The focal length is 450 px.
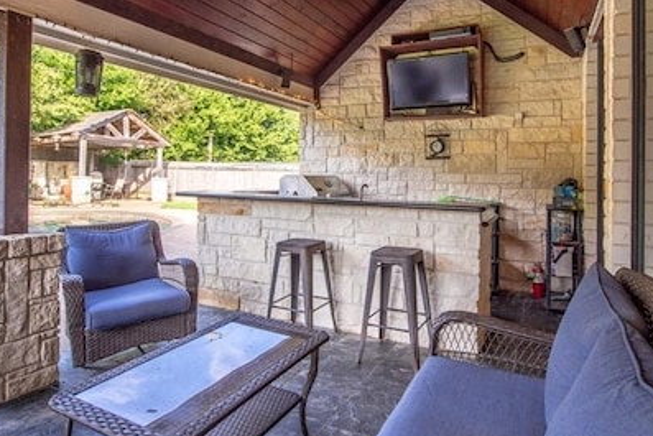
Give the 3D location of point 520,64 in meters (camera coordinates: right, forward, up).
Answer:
(2.09, 4.62, 1.65)

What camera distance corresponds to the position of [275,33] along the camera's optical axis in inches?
173

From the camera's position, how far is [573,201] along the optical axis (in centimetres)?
420

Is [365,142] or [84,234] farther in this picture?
[365,142]

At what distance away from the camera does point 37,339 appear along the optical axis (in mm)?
2596

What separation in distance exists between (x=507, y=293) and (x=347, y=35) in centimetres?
341

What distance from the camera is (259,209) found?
381 cm

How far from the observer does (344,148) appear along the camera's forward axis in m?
5.62

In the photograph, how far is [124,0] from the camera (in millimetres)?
3013

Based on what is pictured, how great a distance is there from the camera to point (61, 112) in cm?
1183

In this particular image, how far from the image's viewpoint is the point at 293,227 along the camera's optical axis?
367 cm

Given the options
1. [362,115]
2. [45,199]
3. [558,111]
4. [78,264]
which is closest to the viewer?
[78,264]

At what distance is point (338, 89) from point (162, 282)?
3372 millimetres

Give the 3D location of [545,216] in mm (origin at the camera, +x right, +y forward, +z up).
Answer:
(2276, 4645, 37)

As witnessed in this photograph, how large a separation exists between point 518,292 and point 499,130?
5.62 ft

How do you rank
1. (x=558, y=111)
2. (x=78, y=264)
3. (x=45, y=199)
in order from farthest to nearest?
(x=45, y=199), (x=558, y=111), (x=78, y=264)

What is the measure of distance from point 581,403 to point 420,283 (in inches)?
85.6

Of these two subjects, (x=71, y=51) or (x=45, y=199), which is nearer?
(x=71, y=51)

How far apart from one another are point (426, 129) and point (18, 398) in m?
4.32

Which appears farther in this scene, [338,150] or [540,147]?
[338,150]

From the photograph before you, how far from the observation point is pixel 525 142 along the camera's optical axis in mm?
4673

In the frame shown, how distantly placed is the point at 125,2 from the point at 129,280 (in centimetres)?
194

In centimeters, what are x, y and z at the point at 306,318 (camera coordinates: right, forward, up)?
(-14, 341, -72)
